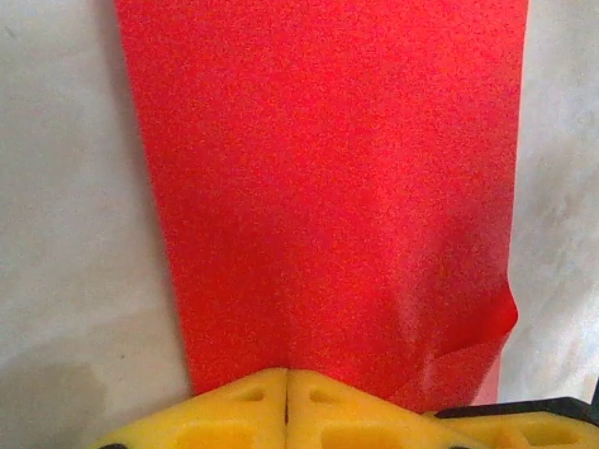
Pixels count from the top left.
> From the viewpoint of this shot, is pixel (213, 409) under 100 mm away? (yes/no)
Yes.
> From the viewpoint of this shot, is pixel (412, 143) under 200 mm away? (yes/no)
Yes.
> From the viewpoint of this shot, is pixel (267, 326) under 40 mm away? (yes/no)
No.
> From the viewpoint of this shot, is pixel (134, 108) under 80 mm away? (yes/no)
Yes.
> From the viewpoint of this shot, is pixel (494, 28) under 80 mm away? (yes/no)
No.
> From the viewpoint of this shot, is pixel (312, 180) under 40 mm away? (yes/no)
No.
